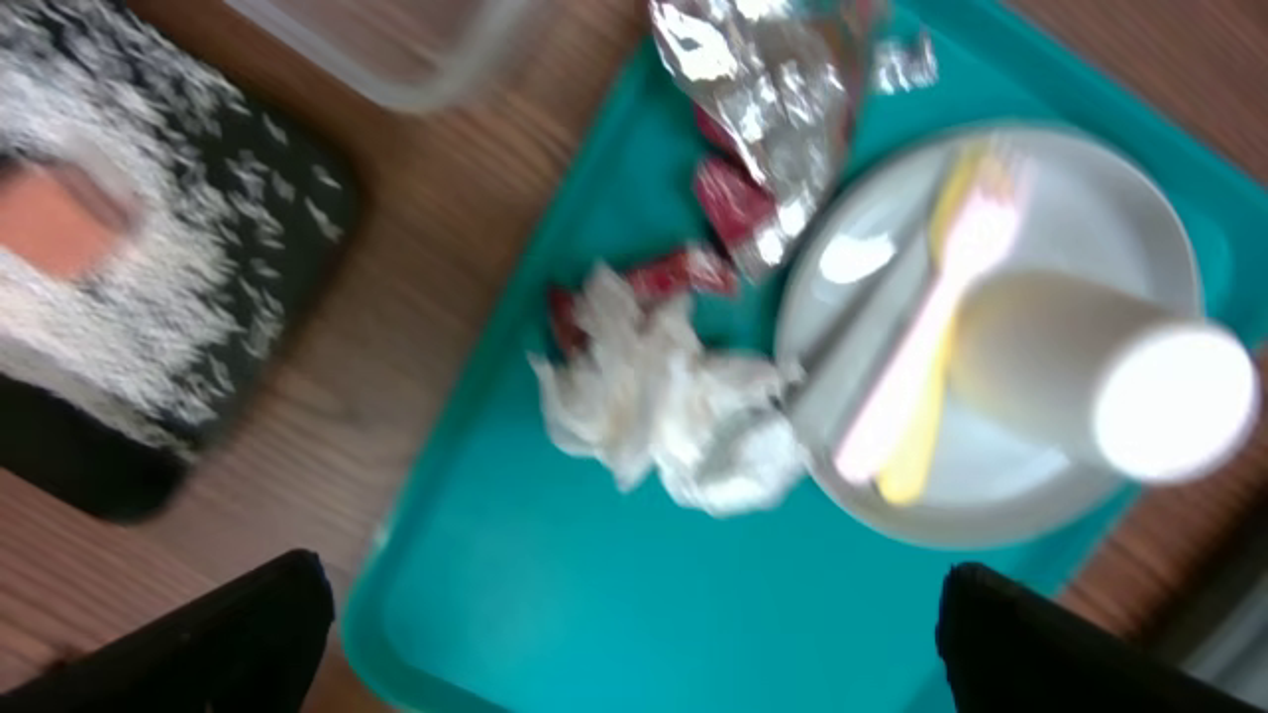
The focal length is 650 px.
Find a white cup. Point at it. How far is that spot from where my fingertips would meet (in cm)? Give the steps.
Where the fingertips would meet: at (629, 586), depth ≈ 9.5 cm
White cup: at (1112, 377), depth ≈ 21.2 cm
Ahead = object depth − fingertip depth = 21.2 − 9.5 = 11.7 cm
Right of the fingertips ≈ 16.0 cm
Down from the fingertips ≈ -2.7 cm
Total distance = √(ahead² + right² + down²) = √(11.7² + 16.0² + (-2.7)²) = 20.0 cm
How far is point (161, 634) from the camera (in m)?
0.066
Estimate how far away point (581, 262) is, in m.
0.283
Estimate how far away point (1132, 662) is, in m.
0.064
